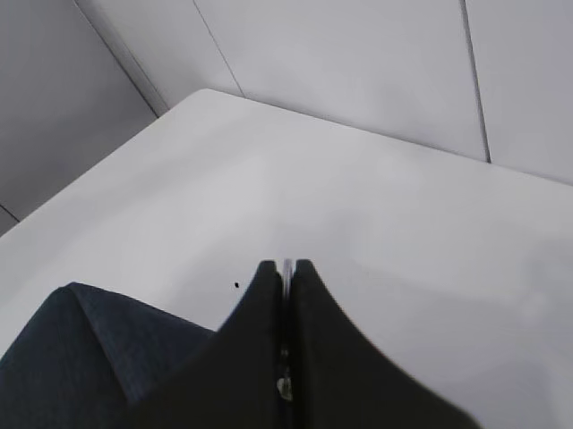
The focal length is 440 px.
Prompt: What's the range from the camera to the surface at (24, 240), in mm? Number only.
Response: 656

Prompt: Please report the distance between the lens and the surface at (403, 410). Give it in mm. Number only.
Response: 58

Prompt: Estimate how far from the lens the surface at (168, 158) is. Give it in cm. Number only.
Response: 64.8

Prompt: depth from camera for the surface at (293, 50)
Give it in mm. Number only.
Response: 494

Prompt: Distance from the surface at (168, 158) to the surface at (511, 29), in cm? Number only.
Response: 48.7

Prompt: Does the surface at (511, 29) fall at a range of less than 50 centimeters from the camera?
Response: Yes.

